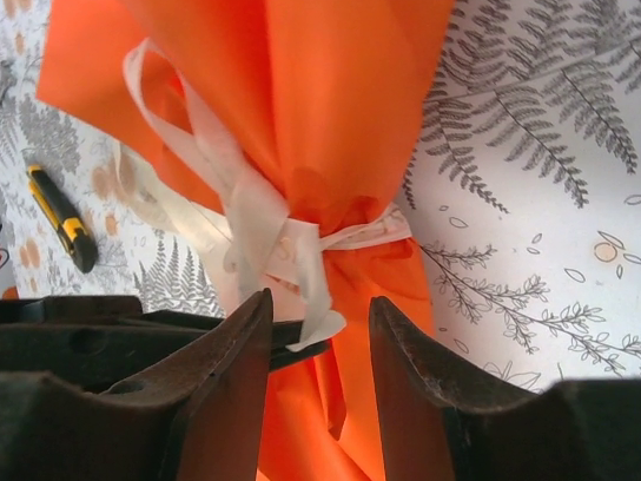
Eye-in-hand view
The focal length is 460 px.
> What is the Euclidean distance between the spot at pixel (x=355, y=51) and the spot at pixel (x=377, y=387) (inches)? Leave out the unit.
3.9
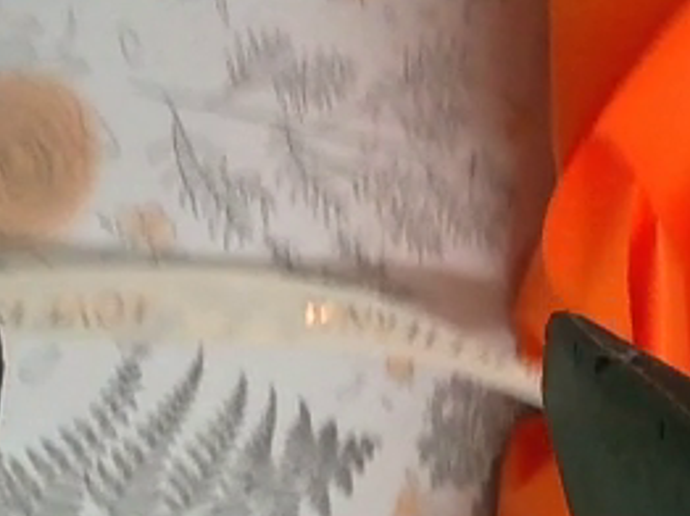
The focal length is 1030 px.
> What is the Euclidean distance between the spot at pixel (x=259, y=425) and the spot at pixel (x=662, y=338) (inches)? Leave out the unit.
5.5
